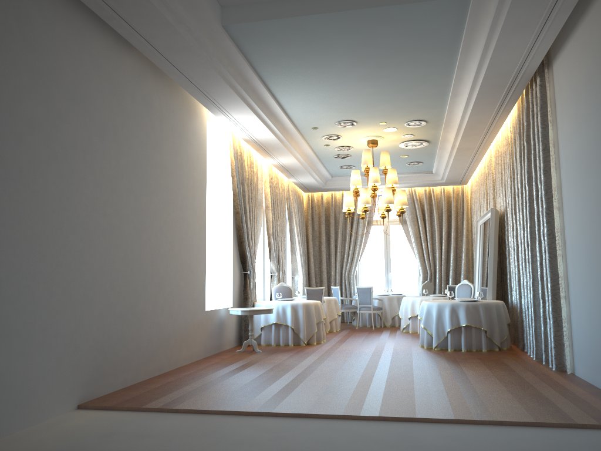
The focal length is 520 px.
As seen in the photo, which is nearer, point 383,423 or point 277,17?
point 383,423

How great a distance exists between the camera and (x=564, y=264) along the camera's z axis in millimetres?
6876

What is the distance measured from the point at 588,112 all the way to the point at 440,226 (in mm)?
10158

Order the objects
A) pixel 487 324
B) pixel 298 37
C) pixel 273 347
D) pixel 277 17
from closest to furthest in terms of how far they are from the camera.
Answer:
pixel 277 17
pixel 298 37
pixel 487 324
pixel 273 347

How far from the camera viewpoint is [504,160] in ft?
33.3

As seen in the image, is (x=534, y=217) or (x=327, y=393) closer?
(x=327, y=393)

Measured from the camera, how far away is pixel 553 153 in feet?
23.3

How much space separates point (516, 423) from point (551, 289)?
3144mm

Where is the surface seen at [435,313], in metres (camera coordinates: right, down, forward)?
(2.42, 1.57, 9.30)

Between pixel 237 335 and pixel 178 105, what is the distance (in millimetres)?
4689

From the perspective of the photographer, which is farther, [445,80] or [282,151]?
[282,151]

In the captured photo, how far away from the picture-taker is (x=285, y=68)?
299 inches

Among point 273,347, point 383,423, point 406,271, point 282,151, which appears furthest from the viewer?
point 406,271

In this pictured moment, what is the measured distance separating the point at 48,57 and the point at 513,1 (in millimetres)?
4698

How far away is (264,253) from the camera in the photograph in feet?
42.6

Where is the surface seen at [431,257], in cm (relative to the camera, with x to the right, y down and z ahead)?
(389, 95, 1552)

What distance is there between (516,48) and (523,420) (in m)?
4.41

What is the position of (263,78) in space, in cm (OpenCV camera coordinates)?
(-56, -224, 797)

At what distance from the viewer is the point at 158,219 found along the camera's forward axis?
23.5 feet

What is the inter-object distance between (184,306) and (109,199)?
248 centimetres

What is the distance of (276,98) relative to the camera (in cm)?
881

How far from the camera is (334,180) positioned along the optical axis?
15.6 m

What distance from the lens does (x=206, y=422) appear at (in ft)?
15.5
